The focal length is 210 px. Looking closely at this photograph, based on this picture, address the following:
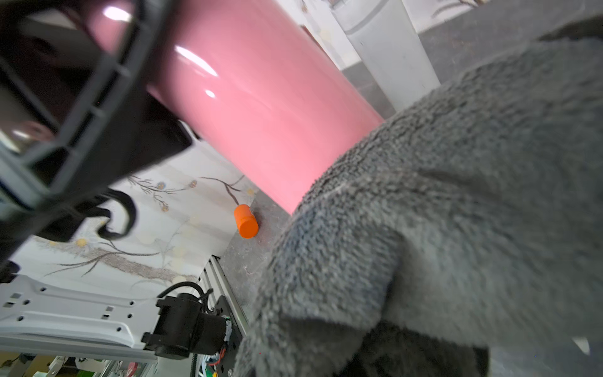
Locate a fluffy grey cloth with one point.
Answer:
[456,195]

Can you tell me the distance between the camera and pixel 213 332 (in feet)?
1.30

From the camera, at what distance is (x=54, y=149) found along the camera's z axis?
0.07m

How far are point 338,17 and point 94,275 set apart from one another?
81.4cm

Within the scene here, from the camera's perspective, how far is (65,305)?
1.005ft

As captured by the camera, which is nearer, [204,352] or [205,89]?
[205,89]

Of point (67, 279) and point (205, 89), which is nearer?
point (205, 89)

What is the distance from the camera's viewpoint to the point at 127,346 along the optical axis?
36.1 centimetres

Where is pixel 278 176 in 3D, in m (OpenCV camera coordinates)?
(-0.011, -0.003, 0.084)

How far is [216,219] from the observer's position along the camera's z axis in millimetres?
730

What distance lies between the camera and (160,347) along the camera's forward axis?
0.32m

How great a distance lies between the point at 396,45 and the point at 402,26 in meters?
0.02

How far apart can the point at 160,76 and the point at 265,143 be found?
4.0 cm

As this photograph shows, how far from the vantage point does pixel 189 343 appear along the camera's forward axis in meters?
0.35

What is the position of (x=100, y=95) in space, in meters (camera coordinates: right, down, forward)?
(-0.063, -0.025, 0.064)

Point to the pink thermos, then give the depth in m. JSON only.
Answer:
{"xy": [261, 97], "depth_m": 0.074}

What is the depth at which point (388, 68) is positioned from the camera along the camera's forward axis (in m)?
0.26

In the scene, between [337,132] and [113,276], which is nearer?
[337,132]

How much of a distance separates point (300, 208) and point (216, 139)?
0.152ft
